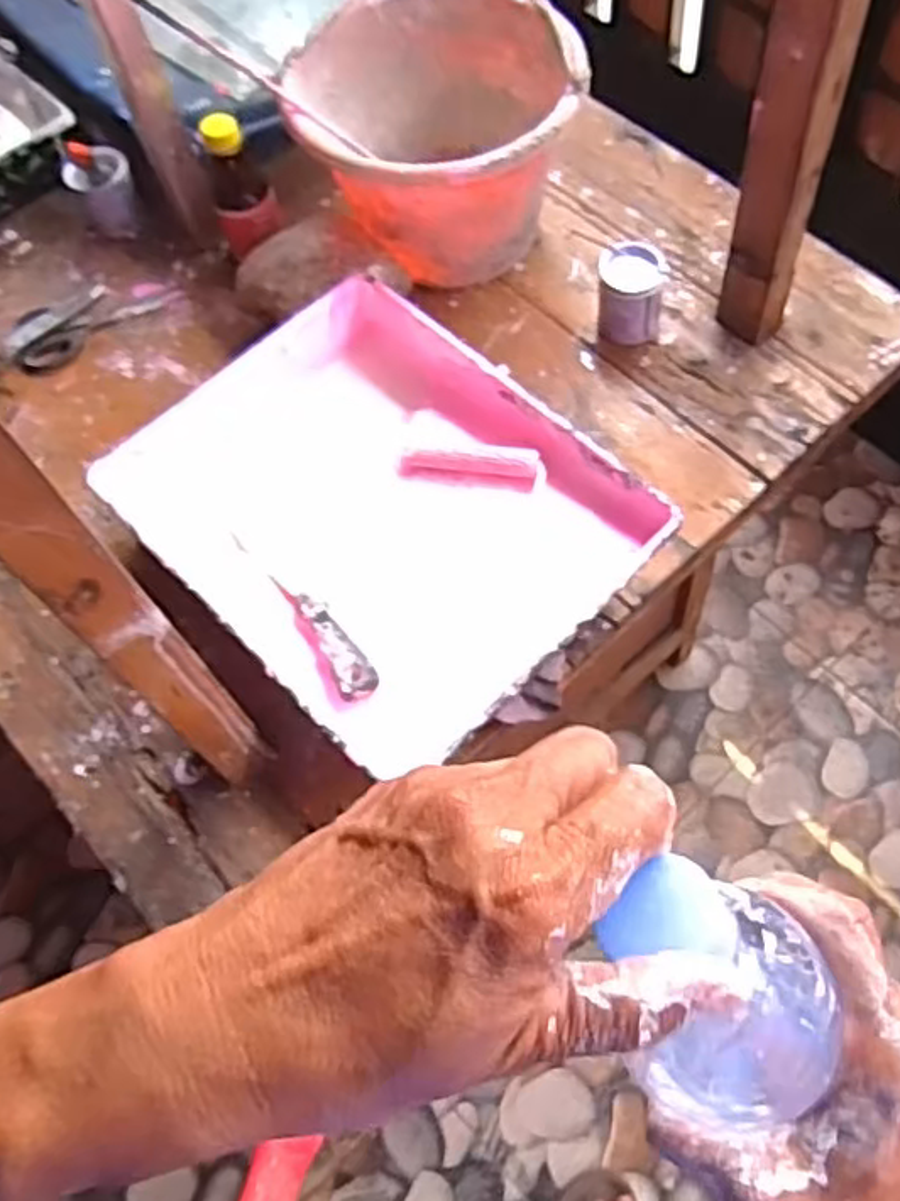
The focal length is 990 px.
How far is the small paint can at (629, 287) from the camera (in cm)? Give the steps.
Edges: (633, 241), (633, 347)
True size across the view ≈ 9.2 cm
Apparent size = 347 - 241 = 106 px
Distance from the camera = focal length * true size / apparent size = 990 * 9.2 / 106 = 85.9 cm
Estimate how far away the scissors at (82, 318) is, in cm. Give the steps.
Edges: (18, 369), (165, 283)
True size across the view ≈ 15.7 cm
Apparent size = sqrt((165 - 18)^2 + (369 - 283)^2) = 170 px
Distance from the camera = focal length * true size / apparent size = 990 * 15.7 / 170 = 91.4 cm
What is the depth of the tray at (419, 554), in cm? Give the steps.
Edges: (210, 376), (518, 694)
True size across the view ≈ 33.3 cm
Apparent size = sqrt((518 - 210)^2 + (694 - 376)^2) = 443 px
Distance from the camera = focal length * true size / apparent size = 990 * 33.3 / 443 = 74.4 cm
